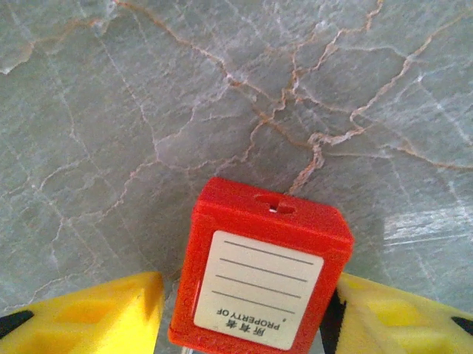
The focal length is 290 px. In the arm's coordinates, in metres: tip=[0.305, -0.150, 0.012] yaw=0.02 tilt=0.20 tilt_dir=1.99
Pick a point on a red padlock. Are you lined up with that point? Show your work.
Red padlock: pixel (259, 276)
Spot straight below the gripper: (236, 285)
Offset right in the image ≈ 0.007 m
Offset up in the image ≈ 0.016 m
Image right, in the arm's axes = (cos(yaw), sin(yaw)) = (cos(0.02), sin(0.02)) = (1.000, 0.020)
Image up, in the arm's axes = (-sin(yaw), cos(yaw)) = (-0.020, 1.000)
Move = offset right * image right + offset up * image up = 0.007 * (1.000, 0.020) + 0.016 * (-0.020, 1.000) = (0.007, 0.016) m
New position = tip + move = (0.305, -0.150) + (0.007, 0.016) = (0.312, -0.134) m
Distance to move = sqrt(0.007^2 + 0.016^2) = 0.017 m
Lined up (within 0.02 m)? 0.017 < 0.02, so yes
